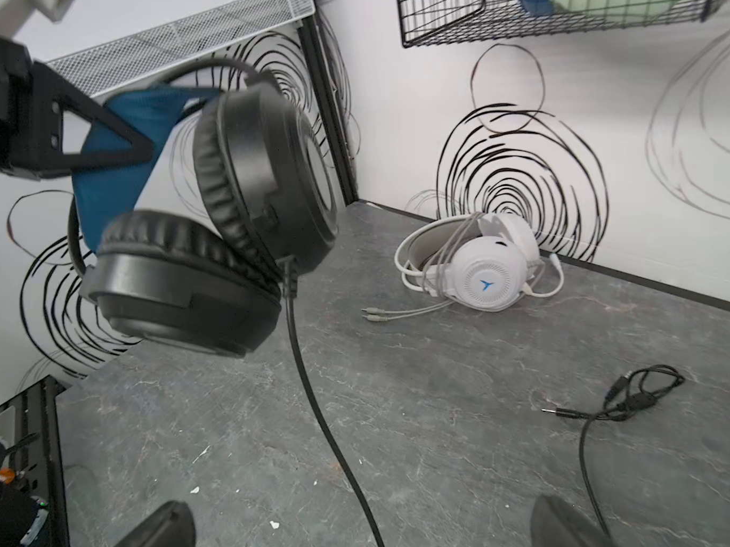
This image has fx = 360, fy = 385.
Quick one: tapping the black headset to move it farther from the white headphones. left or right side, as seen in the image?
right
Which statement about distance from the camera is true: the black headset is nearer or the white headphones is nearer?
the black headset is nearer
If x were measured leftward from the right edge, which of the black headset and the image centre would have the higher x, the centre or the object?
the object
If a ripple spread out evenly in all directions from the camera, which object would it pass second, the white headphones or the black headset?
the white headphones
